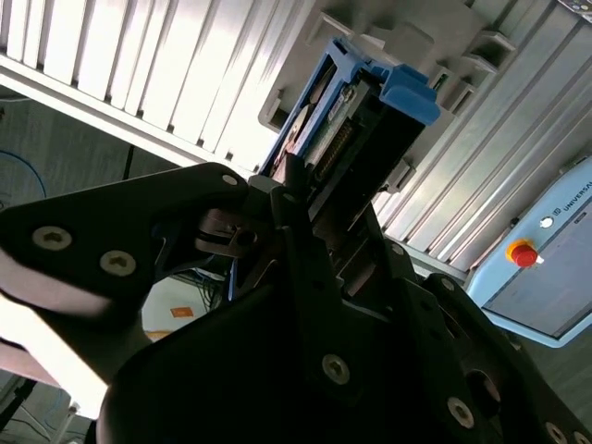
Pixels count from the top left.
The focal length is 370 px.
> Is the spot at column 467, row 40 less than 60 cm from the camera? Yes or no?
Yes
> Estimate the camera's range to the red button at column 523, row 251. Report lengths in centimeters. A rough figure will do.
47 cm, roughly.
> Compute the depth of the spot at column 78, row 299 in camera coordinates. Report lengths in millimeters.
Maybe 64 mm.
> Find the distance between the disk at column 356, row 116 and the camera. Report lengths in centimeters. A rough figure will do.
About 12 cm from the camera.
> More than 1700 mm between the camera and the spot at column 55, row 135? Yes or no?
No
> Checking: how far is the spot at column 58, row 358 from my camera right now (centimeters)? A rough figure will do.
I'd say 7 cm.
